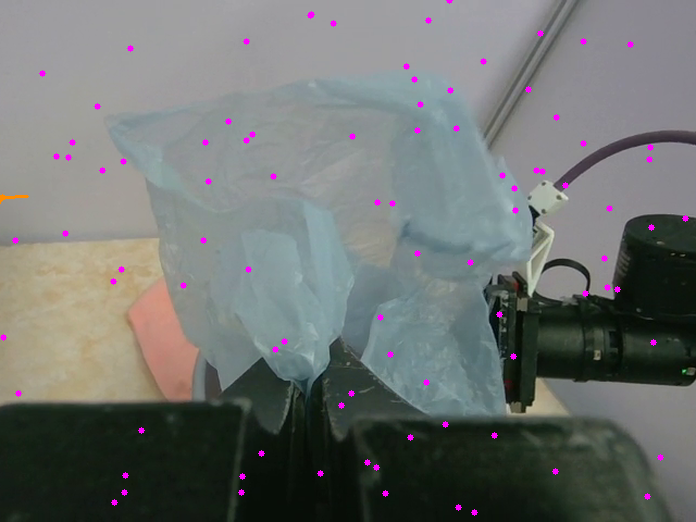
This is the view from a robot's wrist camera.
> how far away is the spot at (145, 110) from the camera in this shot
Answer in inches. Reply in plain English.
The estimated depth of the spot at (145, 110) from the camera is 25.8 inches.
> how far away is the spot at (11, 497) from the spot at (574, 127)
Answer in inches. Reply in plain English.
The direct distance between the spot at (574, 127) and the spot at (11, 497) works out to 39.1 inches.
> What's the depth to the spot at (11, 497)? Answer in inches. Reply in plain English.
The estimated depth of the spot at (11, 497) from the camera is 1.2 inches.
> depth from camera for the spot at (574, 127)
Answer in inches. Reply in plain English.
The distance from the camera to the spot at (574, 127) is 34.8 inches.
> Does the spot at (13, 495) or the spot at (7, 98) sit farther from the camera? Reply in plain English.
Of the spot at (13, 495) and the spot at (7, 98), the camera is farther from the spot at (7, 98).
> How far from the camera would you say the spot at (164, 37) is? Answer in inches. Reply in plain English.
From where the picture was taken, the spot at (164, 37) is about 23.6 inches away.
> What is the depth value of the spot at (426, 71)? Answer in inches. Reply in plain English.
The distance from the camera to the spot at (426, 71) comes out to 33.3 inches.
